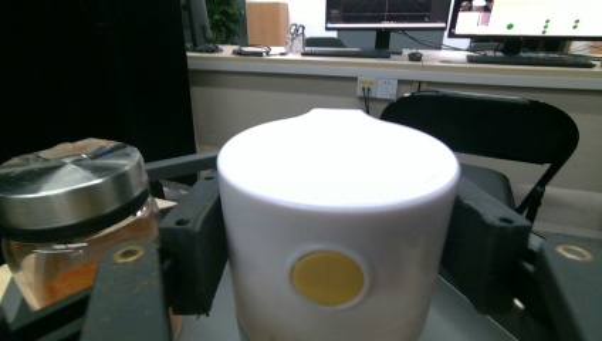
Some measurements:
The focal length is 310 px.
At which pixel can you see the white canister, and how far away, in centimetres? Don't guess: give 'NOT_FOUND' if it isn't shown.
Answer:
[338, 235], 5.9 centimetres
Tell me if pixel [129, 98] is farther away than pixel [503, 98].
Answer:
Yes.
What distance is pixel [185, 56] from the camera at?
Answer:
129.7 centimetres.
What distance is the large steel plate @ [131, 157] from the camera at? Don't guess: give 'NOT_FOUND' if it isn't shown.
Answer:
NOT_FOUND
